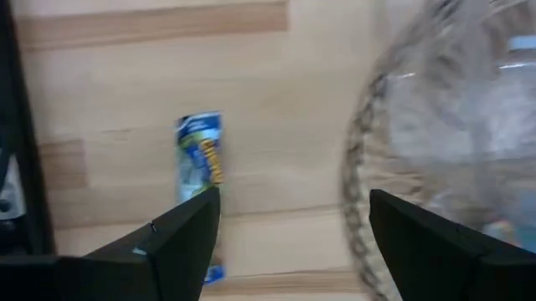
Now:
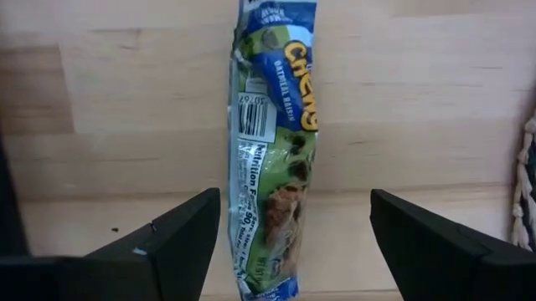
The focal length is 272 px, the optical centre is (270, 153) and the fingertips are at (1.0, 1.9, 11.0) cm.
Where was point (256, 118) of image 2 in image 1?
[191, 176]
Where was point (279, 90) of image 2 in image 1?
[198, 164]
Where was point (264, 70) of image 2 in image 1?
[188, 156]
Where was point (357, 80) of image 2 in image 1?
[246, 153]
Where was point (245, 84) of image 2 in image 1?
[180, 161]
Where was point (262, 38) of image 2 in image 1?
[187, 139]
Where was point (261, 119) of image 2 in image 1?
[194, 177]
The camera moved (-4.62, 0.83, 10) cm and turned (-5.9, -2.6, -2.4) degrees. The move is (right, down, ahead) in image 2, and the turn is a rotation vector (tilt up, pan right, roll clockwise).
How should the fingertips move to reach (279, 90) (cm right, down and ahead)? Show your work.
In image 1: (198, 164)
Lens distortion: small
Without the rotation = (198, 164) rotated by (5.9, 2.6, 2.4) degrees = (211, 133)
Shift in x = 211 - 279 = -68 px
Pixels from centre = 211 - 270 = -59 px
Depth = (focal length · move right - pixels from centre · move ahead) / shift = (272 · (-4.62) - (-59) · 10) / (-68) = (-1256.64 - (-590)) / (-68) = -666.64 / (-68) = 9.8 cm
Right of the camera = (x - centre x) · depth / focal length = (279 - 270) · 9.8 / 272 = 0.3 cm
Down from the camera = (y - centre y) · depth / focal length = (90 - 153) · 9.8 / 272 = -2.3 cm
From the fingertips = (right, down, depth) - fingertips = (0.3, -2.3, 9.8) - (1.0, 1.9, 11.0) = (-0.7, -4.2, -1.2) cm
Would closing now pinch that exact spot? no
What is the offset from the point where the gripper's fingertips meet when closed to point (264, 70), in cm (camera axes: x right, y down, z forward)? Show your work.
In image 1: (188, 156)
Lens distortion: small
Without the rotation = (188, 156) rotated by (5.9, 2.6, 2.4) degrees = (201, 125)
Shift in x = 201 - 264 = -63 px
Pixels from centre = 201 - 270 = -69 px
Depth = (focal length · move right - pixels from centre · move ahead) / shift = (272 · (-4.62) - (-69) · 10) / (-63) = (-1256.64 - (-690)) / (-63) = -566.64 / (-63) = 9.0 cm
Right of the camera = (x - centre x) · depth / focal length = (264 - 270) · 9.0 / 272 = -0.2 cm
Down from the camera = (y - centre y) · depth / focal length = (70 - 153) · 9.0 / 272 = -2.7 cm
From the fingertips = (right, down, depth) - fingertips = (-0.2, -2.7, 9.0) - (1.0, 1.9, 11.0) = (-1.2, -4.6, -2.0) cm
Would closing now pinch that exact spot? no
